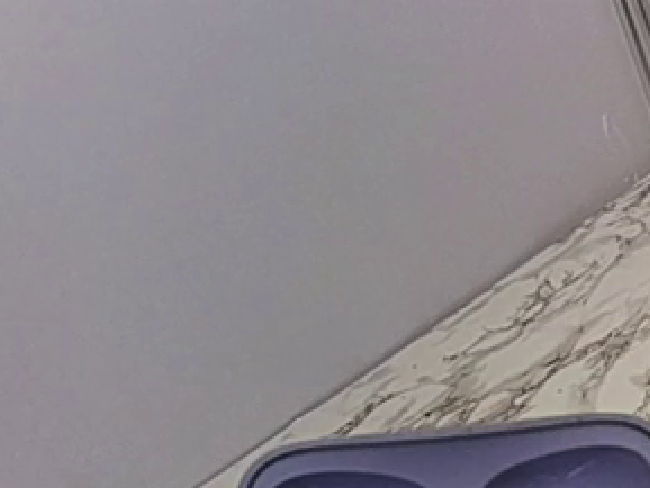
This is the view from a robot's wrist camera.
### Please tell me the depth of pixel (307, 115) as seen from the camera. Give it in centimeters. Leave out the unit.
72.3

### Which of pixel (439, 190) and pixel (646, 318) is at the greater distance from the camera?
pixel (439, 190)

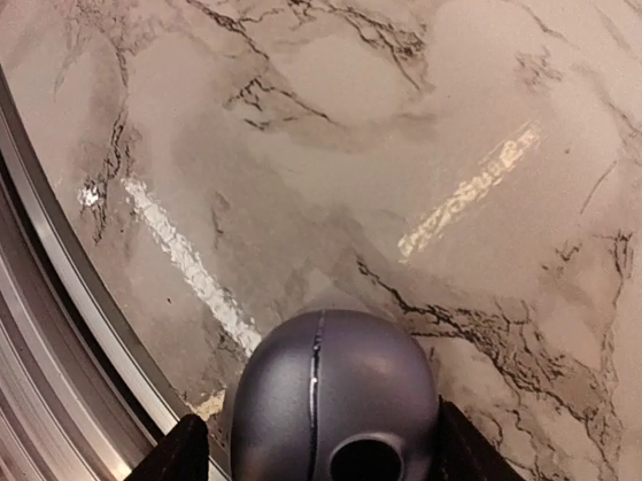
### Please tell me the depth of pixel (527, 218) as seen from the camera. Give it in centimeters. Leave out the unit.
9.9

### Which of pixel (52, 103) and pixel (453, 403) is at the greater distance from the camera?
pixel (52, 103)

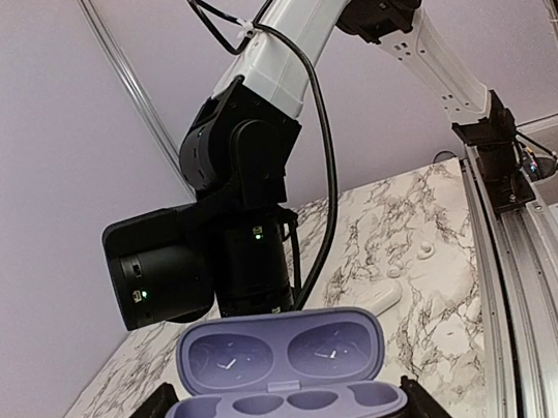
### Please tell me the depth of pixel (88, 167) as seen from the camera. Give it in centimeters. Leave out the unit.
75.7

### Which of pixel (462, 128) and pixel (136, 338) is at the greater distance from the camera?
pixel (136, 338)

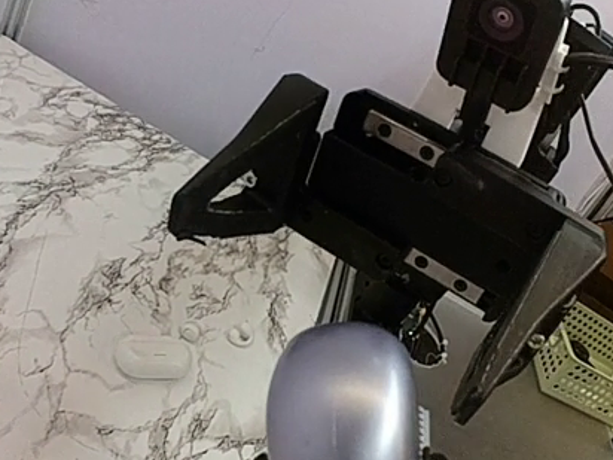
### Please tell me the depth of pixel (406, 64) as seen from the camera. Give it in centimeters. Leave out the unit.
68.7

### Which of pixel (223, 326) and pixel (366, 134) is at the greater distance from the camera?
pixel (223, 326)

